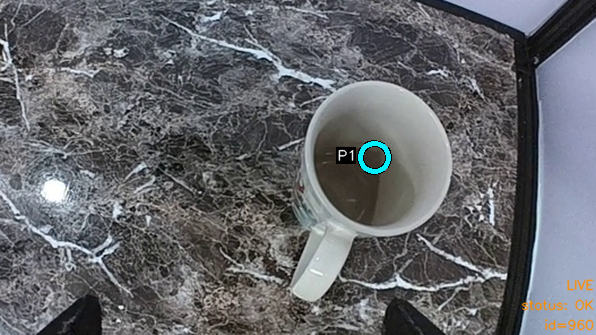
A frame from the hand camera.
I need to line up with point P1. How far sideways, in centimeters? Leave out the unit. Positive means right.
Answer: 10.9
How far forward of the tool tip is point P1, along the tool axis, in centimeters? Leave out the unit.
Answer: 20.4
